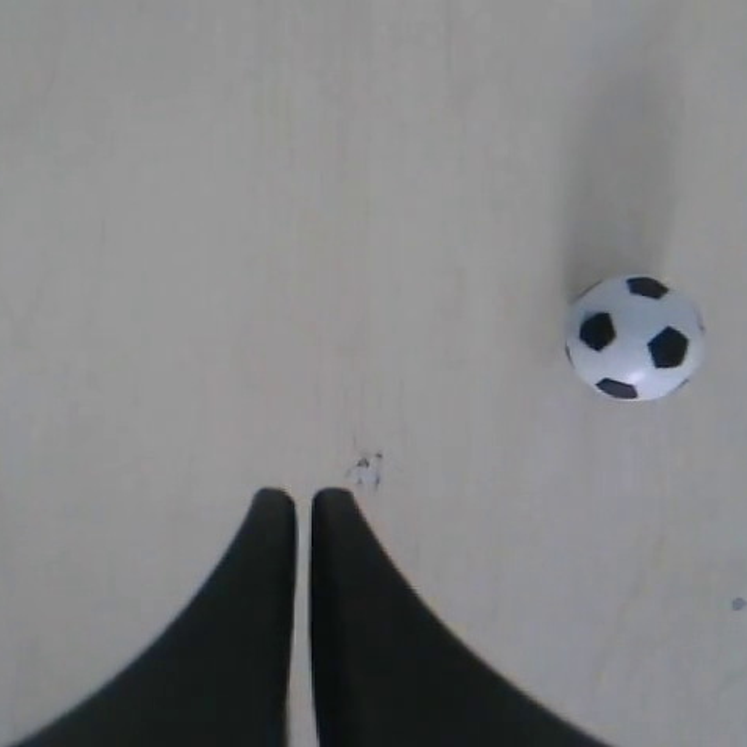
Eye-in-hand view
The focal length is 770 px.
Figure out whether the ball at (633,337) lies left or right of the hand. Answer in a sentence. With the gripper as reference, the ball at (633,337) sits to the right.
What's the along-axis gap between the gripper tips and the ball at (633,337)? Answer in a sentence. The remaining forward travel before the fingers are even with the ball at (633,337) is 8.4 centimetres.
